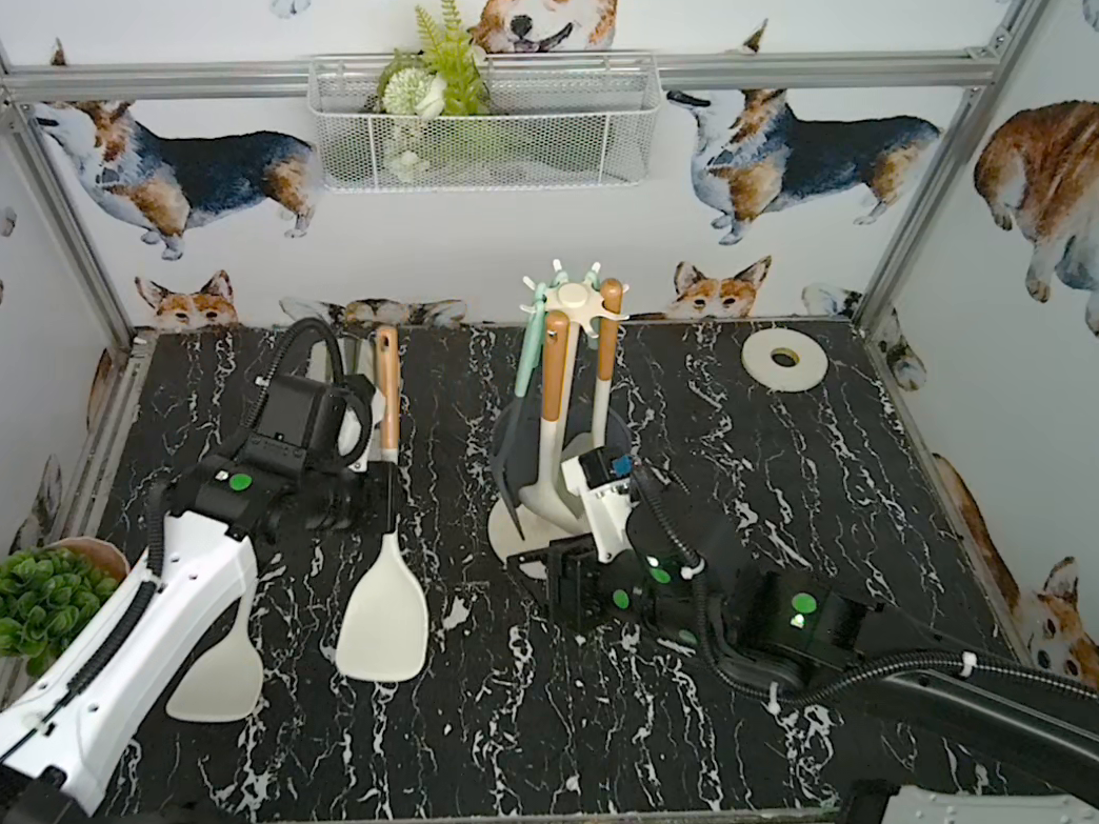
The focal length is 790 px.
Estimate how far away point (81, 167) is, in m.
1.047
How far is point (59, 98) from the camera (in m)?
0.972
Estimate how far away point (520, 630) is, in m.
0.926
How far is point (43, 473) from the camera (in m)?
1.049
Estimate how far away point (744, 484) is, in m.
1.050
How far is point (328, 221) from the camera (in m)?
1.134
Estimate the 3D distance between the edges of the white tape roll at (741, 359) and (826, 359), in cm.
12.7
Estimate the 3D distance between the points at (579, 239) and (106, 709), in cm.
90.7
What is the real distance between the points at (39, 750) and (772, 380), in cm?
103.4
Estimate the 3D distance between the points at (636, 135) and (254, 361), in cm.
64.3
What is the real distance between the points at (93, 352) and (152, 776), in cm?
64.9
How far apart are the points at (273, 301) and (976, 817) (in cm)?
104.9
